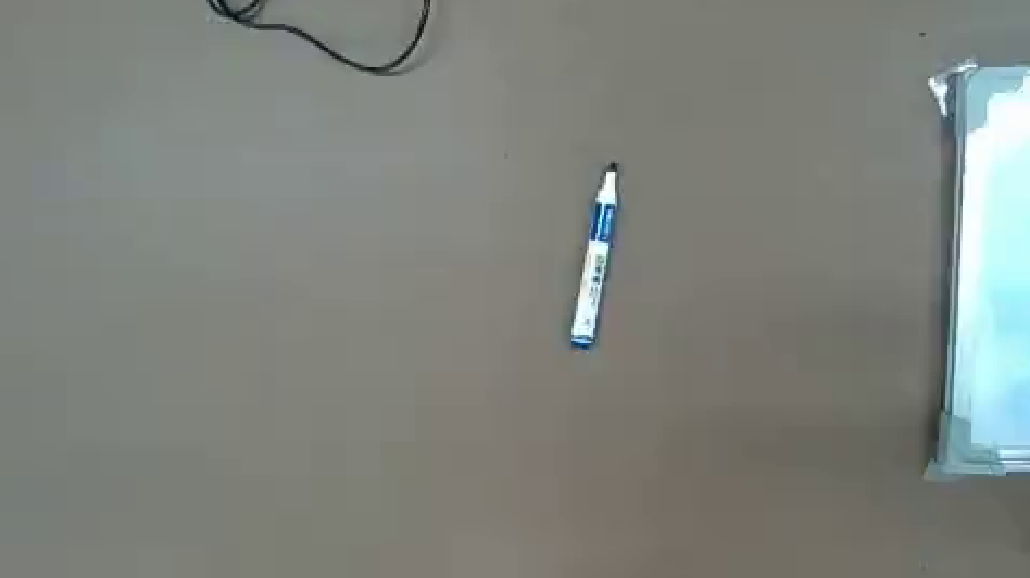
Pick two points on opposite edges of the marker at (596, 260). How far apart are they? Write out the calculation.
Actual size ≈ 13.4 cm
Endpoints: (581, 349), (612, 167)
Size in pixels = √((612 − 581)² + (349 − 167)²) = 185 px
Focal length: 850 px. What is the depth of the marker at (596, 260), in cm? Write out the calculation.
Depth = focal length × actual size ÷ size in pixels = 850 × 13.4 ÷ 185 = 61.6 cm
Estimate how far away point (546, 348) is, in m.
0.637
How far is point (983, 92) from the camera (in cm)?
59.1
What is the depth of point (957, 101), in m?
0.596
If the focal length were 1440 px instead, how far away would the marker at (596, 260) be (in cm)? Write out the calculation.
Depth = focal length × actual size ÷ size in pixels = 1440 × 13.4 ÷ 185 = 104.3 cm
